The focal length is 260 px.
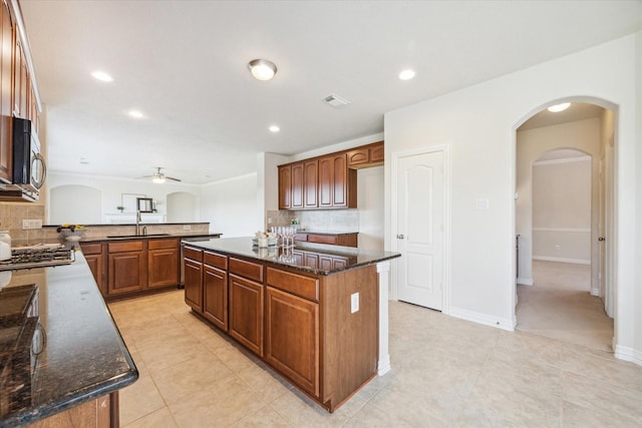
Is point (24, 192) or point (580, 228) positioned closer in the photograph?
point (24, 192)

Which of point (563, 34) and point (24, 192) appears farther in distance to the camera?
point (563, 34)

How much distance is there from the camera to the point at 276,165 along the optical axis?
6125 millimetres

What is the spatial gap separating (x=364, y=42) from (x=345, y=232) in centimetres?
345

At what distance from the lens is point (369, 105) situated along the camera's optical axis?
3.50 m

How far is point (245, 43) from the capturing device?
2.21m

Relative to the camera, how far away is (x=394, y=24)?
6.61 feet

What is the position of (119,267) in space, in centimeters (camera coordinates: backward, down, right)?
(-380, 77, -291)

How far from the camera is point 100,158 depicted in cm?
650

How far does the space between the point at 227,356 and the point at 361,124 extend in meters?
3.64

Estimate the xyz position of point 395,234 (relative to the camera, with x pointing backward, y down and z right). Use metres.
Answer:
(-3.62, 0.28, 1.03)

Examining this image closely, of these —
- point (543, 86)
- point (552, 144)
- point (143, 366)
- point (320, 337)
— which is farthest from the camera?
point (552, 144)

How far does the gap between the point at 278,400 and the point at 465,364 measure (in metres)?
1.51

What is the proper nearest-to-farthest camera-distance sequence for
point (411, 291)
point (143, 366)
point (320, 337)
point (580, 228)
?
1. point (320, 337)
2. point (143, 366)
3. point (411, 291)
4. point (580, 228)

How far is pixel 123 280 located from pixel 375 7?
4.51m

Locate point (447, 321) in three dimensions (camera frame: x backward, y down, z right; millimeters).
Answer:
(-2977, 1216, 1438)

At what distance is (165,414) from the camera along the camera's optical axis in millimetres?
1634

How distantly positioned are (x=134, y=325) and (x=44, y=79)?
276 cm

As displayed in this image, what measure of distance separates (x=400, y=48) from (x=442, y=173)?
60.9 inches

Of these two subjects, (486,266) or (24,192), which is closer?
(24,192)

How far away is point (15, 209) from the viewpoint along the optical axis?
311 centimetres

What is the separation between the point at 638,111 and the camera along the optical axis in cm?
216

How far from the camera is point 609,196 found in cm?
311
